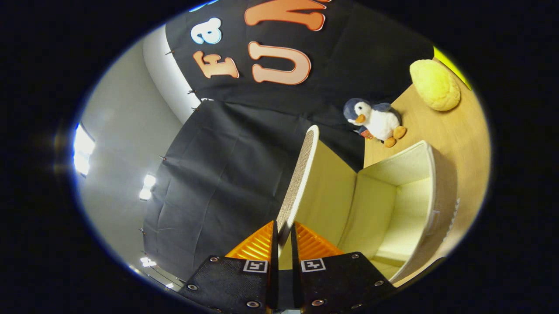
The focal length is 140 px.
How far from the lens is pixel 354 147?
0.876 m

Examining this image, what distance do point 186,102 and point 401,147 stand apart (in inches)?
78.19

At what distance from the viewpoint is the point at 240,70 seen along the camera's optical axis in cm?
66.8

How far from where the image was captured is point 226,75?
0.729 m

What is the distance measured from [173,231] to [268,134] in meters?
1.049

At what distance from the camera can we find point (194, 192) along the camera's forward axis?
77.0 centimetres

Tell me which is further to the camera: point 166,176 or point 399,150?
point 166,176

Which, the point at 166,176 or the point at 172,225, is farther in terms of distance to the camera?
the point at 166,176

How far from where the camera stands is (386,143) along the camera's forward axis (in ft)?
1.367

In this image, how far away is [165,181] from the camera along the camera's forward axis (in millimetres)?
777

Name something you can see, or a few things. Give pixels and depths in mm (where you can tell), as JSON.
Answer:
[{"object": "wooden table", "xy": [463, 131]}, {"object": "yellow cushion", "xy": [435, 85]}, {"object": "black cloth wall", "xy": [227, 174], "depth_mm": 840}]

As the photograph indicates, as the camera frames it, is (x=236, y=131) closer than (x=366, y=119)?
No

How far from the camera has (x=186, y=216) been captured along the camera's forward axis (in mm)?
700

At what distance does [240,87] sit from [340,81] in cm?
66.0

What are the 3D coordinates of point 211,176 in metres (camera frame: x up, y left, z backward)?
(-0.102, 0.466, -0.825)

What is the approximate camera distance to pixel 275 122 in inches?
37.97

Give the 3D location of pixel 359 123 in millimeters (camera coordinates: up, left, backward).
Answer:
(158, -259, -432)

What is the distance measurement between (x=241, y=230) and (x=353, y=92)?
1.068 m
